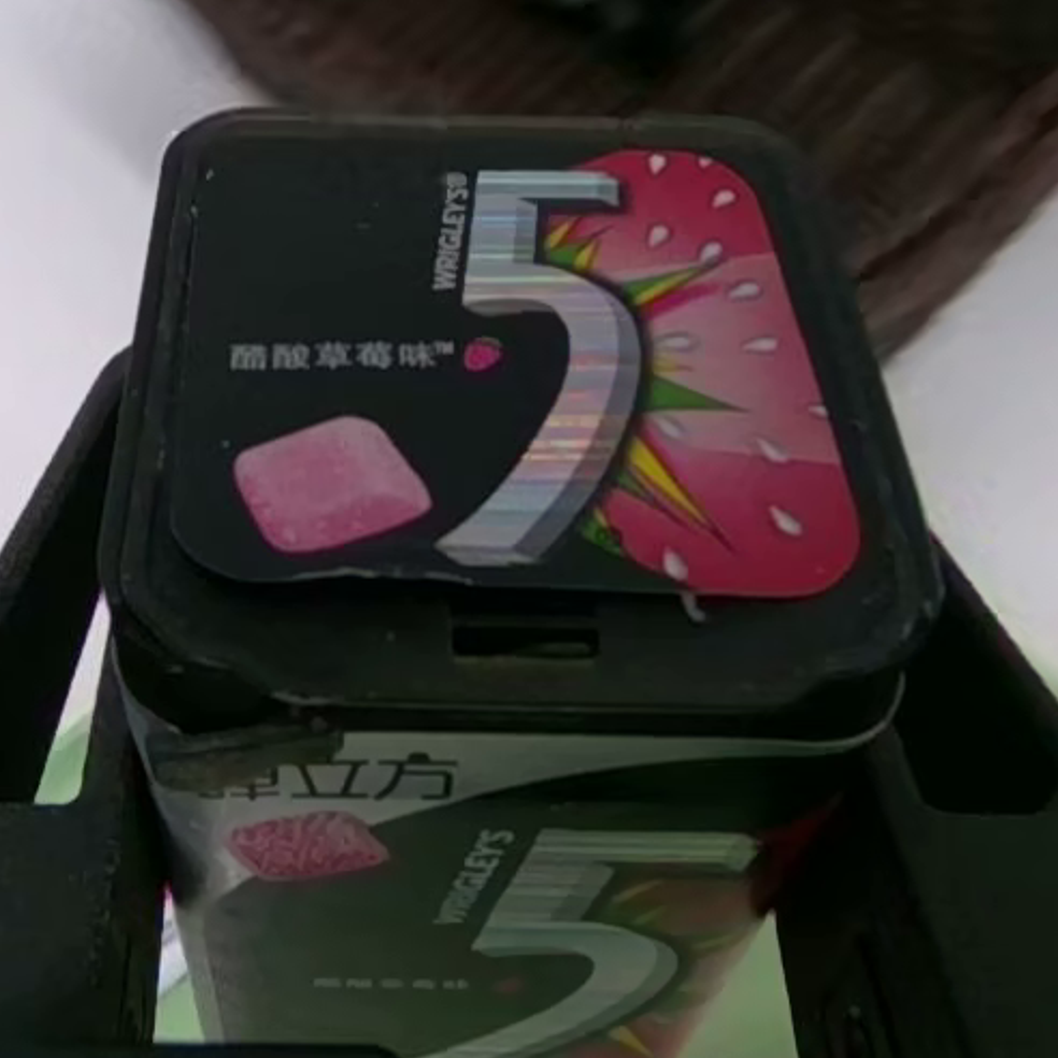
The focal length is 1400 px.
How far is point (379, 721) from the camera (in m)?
0.080
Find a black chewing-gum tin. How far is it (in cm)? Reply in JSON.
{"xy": [525, 570], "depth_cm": 8.1}
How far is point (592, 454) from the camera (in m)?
0.086
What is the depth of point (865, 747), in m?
0.090
